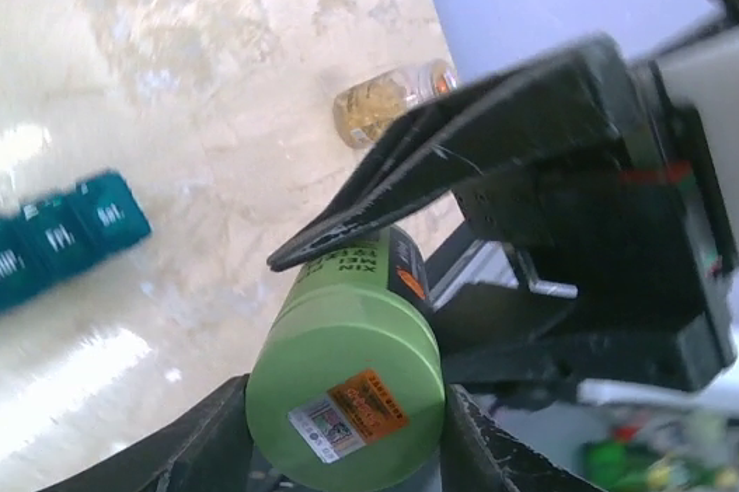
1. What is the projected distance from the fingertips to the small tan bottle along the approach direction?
12.6in
